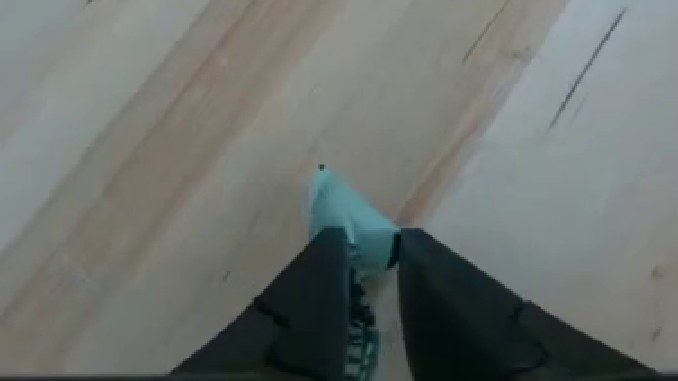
How far into the scene is the spot at (439,290), counting from the camera? In cm, please. A rough figure will do. Tell me briefly.
9cm from the camera.

Which one is less deep in the scene, the spot at (633,236) or the spot at (428,317)? Tell me briefly.
Should be the spot at (428,317).

Where along the depth axis is the spot at (290,336), counting from the camera? In cm, please. A rough figure will do. Tell me briefly.
Estimated at 7cm.

For this image, determine the depth of the spot at (533,169). In cm, please. A rough figure will do. Tell me briefly.
Depth: 12cm.

